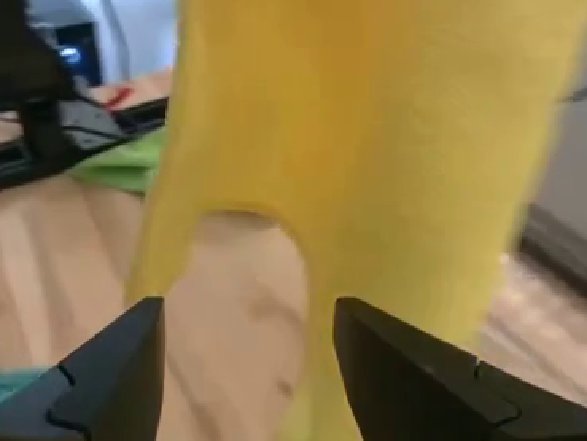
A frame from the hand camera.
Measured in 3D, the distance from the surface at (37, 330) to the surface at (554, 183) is 2115 mm.
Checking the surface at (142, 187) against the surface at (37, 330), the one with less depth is the surface at (37, 330).
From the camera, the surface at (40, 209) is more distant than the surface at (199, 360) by 121 mm.
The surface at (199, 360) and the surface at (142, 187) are 233 mm apart.
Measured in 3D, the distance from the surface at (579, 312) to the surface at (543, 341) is 54 mm.
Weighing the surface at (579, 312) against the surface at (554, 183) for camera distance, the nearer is the surface at (579, 312).
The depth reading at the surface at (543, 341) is 462 mm.
